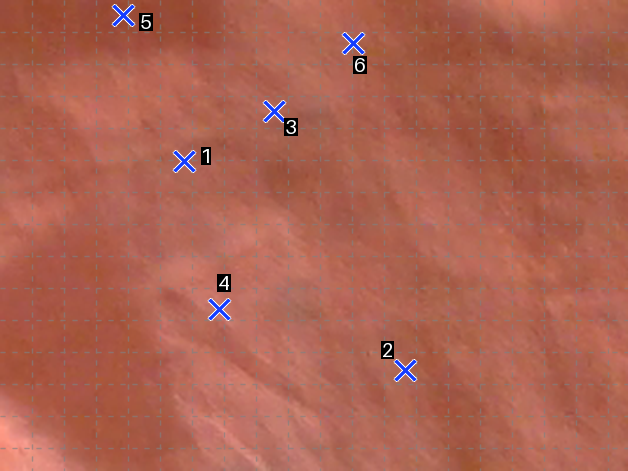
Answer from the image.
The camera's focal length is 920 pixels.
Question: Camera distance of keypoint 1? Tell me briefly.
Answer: Approximately 0.164 m.

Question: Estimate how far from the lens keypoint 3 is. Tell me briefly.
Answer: Looks like 0.157 m.

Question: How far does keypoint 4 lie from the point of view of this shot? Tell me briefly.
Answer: Keypoint 4 sits about 0.170 m away.

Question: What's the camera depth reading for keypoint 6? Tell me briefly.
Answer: I'd say 0.150 m.

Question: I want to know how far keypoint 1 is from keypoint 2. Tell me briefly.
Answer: About 0.053 m apart.

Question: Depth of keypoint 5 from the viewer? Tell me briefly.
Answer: It's about 0.160 m away.

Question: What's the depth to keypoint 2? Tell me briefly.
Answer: Keypoint 2 sits about 0.162 m away.

